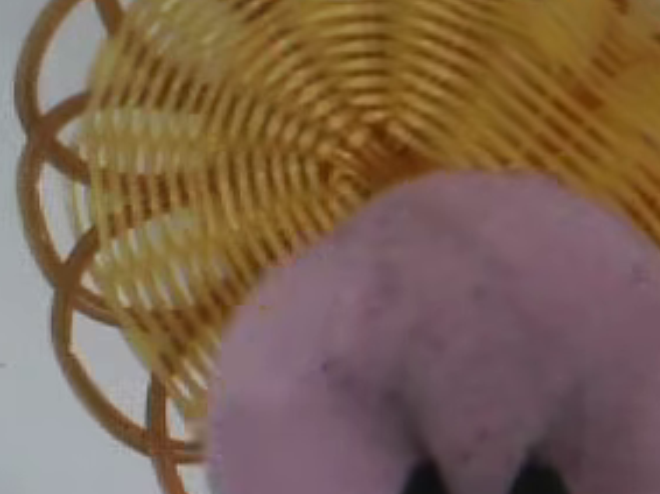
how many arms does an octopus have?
an octopus has eight arms.
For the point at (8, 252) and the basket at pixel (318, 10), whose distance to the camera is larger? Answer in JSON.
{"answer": "point at (8, 252)"}
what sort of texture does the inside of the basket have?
woven ribs fanning out from the middle
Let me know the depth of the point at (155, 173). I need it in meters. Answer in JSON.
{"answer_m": 0.206}
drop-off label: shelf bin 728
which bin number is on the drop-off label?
the label says bin 728.
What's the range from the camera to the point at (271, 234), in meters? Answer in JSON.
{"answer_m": 0.215}
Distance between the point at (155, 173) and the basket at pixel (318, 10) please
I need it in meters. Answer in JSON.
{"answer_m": 0.039}
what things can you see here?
there's a woven basket, a rounded pinkish-purple object, two dark tips at the bottom edge and a pale surface.
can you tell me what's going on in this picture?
a big, blurry pinkish-purple rounded thing is up close in front of a yellowish-brown woven basket on a pale surface.
